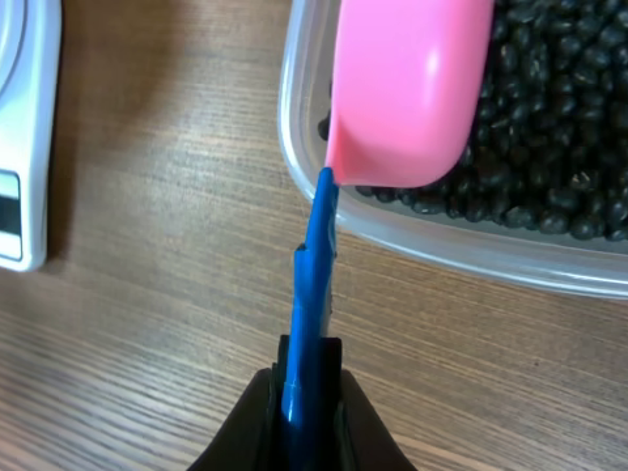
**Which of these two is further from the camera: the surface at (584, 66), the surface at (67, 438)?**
surface at (67, 438)

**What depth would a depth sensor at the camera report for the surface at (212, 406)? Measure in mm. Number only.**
242

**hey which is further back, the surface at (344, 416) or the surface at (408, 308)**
surface at (408, 308)

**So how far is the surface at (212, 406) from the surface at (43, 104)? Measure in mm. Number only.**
202

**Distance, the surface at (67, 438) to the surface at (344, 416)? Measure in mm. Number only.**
286

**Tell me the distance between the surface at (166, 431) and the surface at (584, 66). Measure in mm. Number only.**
279

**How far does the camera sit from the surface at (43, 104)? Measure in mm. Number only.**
244

